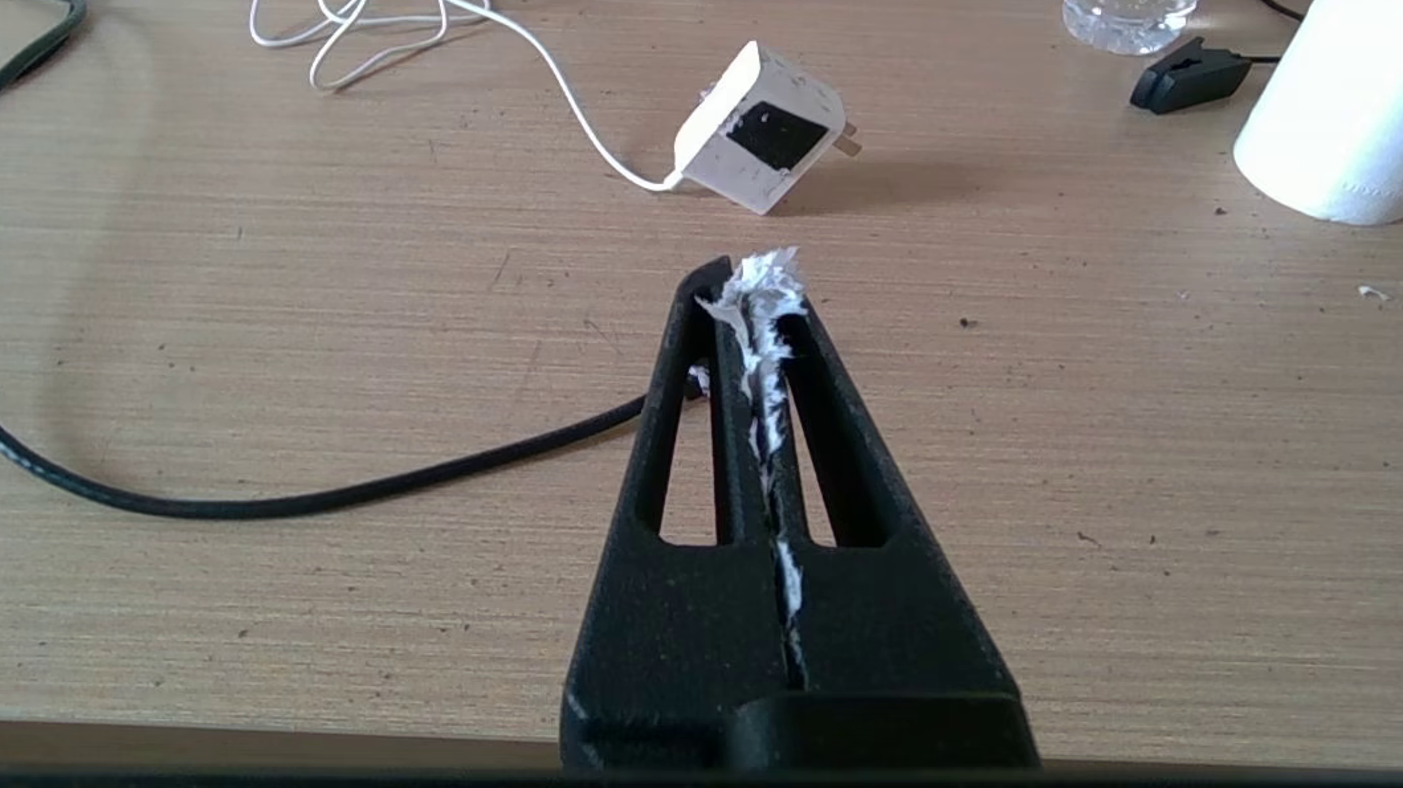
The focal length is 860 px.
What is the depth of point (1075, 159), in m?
0.411
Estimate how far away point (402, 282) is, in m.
0.336
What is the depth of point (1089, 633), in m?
0.246
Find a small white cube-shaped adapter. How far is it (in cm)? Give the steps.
Location: (765, 123)
Edge pixels: (725, 197), (814, 78)
Apparent span = √((814 - 725)² + (197 - 78)²) = 149 px
True span ≈ 6.0 cm
Depth = focal length · true span / apparent span = 860 · 6.0 / 149 = 34.6 cm
